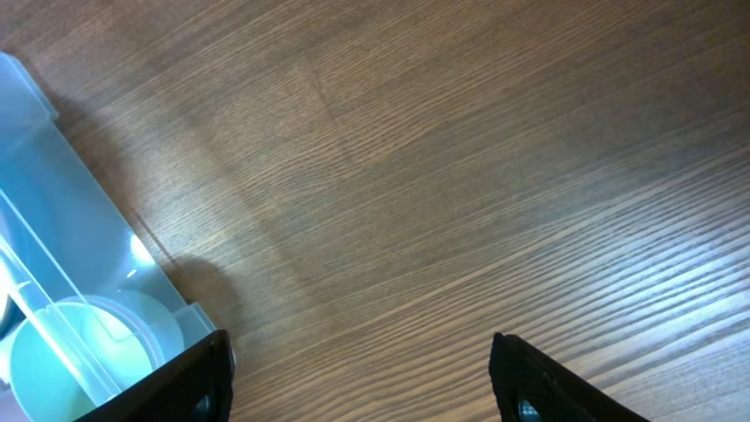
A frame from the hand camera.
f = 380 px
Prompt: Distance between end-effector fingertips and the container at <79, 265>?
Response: It's 0.30 meters.

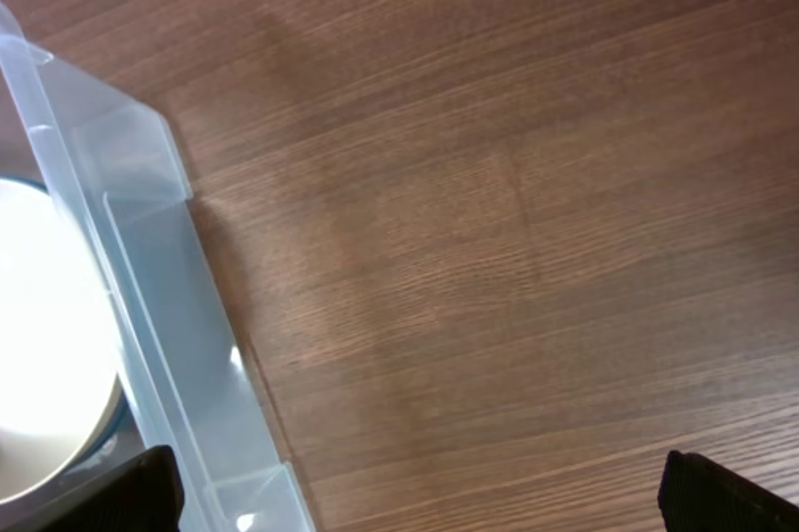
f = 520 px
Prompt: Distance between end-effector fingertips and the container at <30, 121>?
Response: It's 0.25 meters.

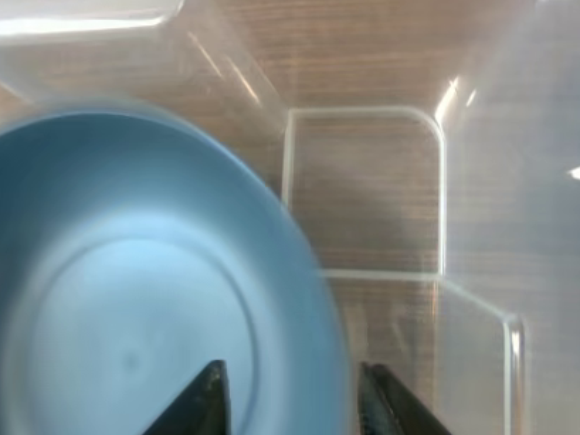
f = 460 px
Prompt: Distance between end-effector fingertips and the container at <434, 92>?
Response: It's 0.15 meters.

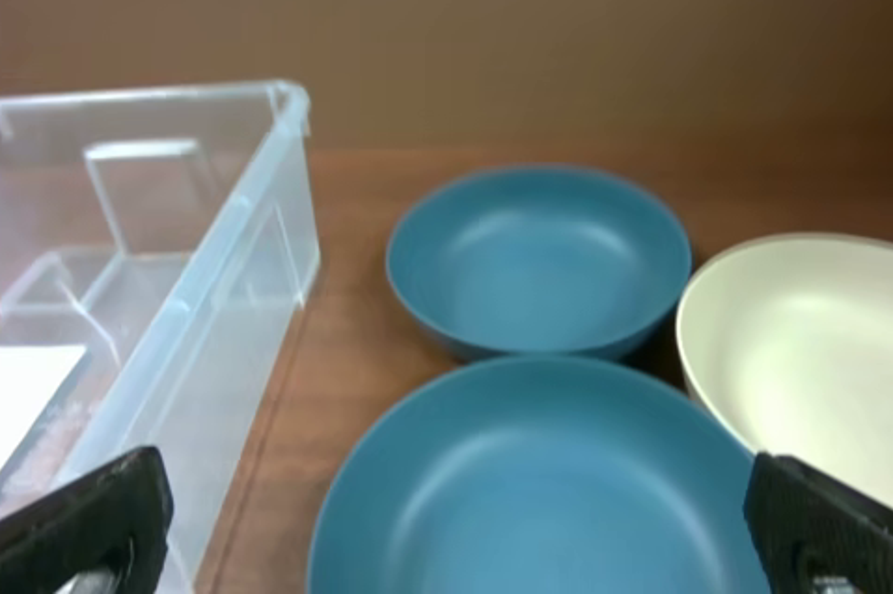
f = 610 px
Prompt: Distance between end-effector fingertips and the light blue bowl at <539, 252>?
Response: It's 0.38 meters.

